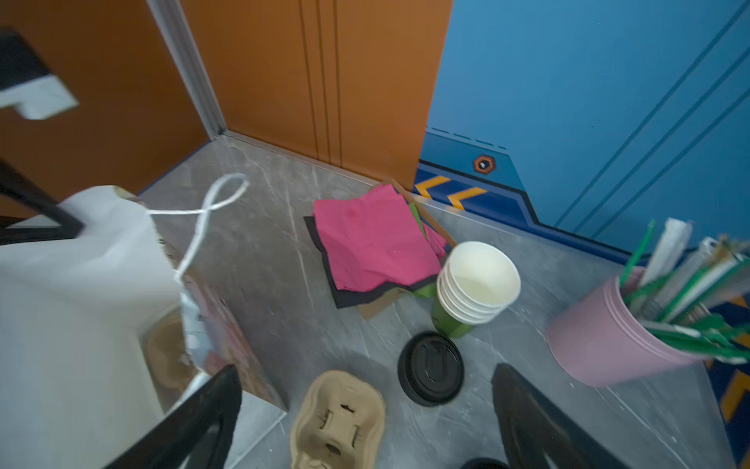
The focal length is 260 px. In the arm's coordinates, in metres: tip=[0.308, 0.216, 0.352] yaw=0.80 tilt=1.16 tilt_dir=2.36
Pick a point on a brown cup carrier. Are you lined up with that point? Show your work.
Brown cup carrier: pixel (340, 424)
Going straight down, the gripper lands at: (360, 435)
Gap right in the image ≈ -0.027 m
Gap up in the image ≈ 0.012 m
Image right, in the arm's axes = (cos(yaw), sin(yaw)) = (cos(0.80), sin(0.80)) = (0.697, 0.717)
Image up, in the arm's axes = (-sin(yaw), cos(yaw)) = (-0.717, 0.697)
Move = gap right × image right + gap up × image up = -0.027 × (0.697, 0.717) + 0.012 × (-0.717, 0.697) = (-0.027, -0.011) m
New position = tip + move = (0.308, 0.216) + (-0.027, -0.011) = (0.281, 0.205) m
Length of the move = √((-0.027)² + (-0.011)²) = 0.029 m
Lined up (within 0.02 m)? 0.029 ≥ 0.02, so no
